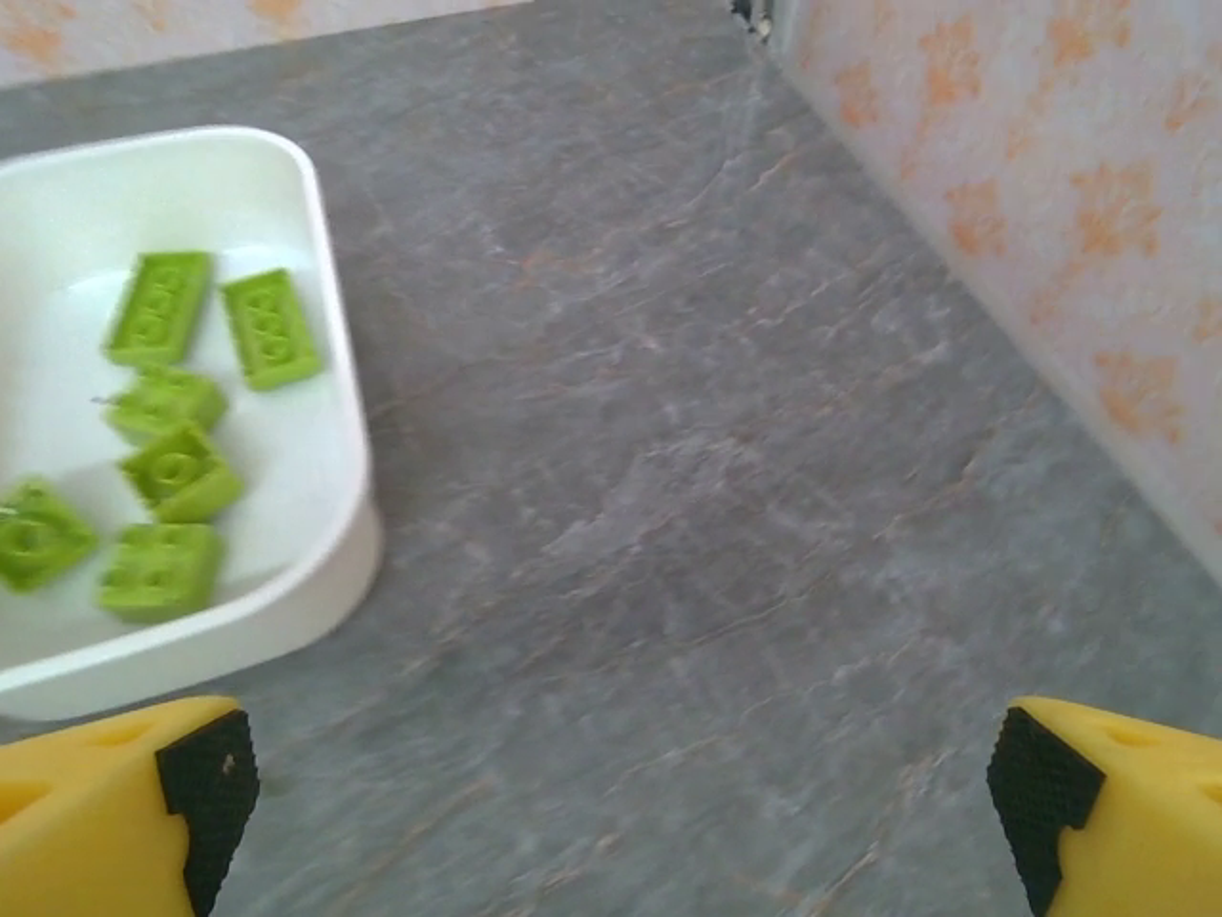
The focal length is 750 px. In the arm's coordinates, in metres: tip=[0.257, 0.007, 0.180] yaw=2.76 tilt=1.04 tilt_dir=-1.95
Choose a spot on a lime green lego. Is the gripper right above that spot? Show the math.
Lime green lego: pixel (270, 329)
Going straight down, the gripper lands at: (626, 862)
Error right in the image ≈ -0.161 m
Error up in the image ≈ 0.214 m
Image right, in the arm's axes = (cos(yaw), sin(yaw)) = (cos(2.76), sin(2.76)) = (-0.928, 0.372)
Image up, in the arm's axes = (-sin(yaw), cos(yaw)) = (-0.372, -0.928)
Move = error right × image right + error up × image up = -0.161 × (-0.928, 0.372) + 0.214 × (-0.372, -0.928) = (0.070, -0.258) m
Target = tip + move = (0.257, 0.007) + (0.070, -0.258) = (0.327, -0.251) m
Distance to move = √(0.070² + (-0.258)²) = 0.267 m
Lined up (within 0.02 m)? 0.267 ≥ 0.02, so no
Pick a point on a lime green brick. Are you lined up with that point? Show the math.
Lime green brick: pixel (159, 577)
Going straight down, the gripper lands at: (626, 862)
Error right in the image ≈ -0.164 m
Error up in the image ≈ 0.086 m
Image right, in the arm's axes = (cos(yaw), sin(yaw)) = (cos(2.76), sin(2.76)) = (-0.928, 0.372)
Image up, in the arm's axes = (-sin(yaw), cos(yaw)) = (-0.372, -0.928)
Move = error right × image right + error up × image up = -0.164 × (-0.928, 0.372) + 0.086 × (-0.372, -0.928) = (0.120, -0.141) m
Target = tip + move = (0.257, 0.007) + (0.120, -0.141) = (0.377, -0.134) m
Distance to move = √(0.120² + (-0.141)²) = 0.185 m
Lined up (within 0.02 m)? 0.185 ≥ 0.02, so no
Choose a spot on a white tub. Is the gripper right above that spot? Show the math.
White tub: pixel (231, 191)
Going straight down, the gripper lands at: (626, 862)
Error right in the image ≈ -0.184 m
Error up in the image ≈ 0.276 m
Image right, in the arm's axes = (cos(yaw), sin(yaw)) = (cos(2.76), sin(2.76)) = (-0.928, 0.372)
Image up, in the arm's axes = (-sin(yaw), cos(yaw)) = (-0.372, -0.928)
Move = error right × image right + error up × image up = -0.184 × (-0.928, 0.372) + 0.276 × (-0.372, -0.928) = (0.068, -0.325) m
Target = tip + move = (0.257, 0.007) + (0.068, -0.325) = (0.325, -0.318) m
Distance to move = √(0.068² + (-0.325)²) = 0.332 m
Lined up (within 0.02 m)? 0.332 ≥ 0.02, so no
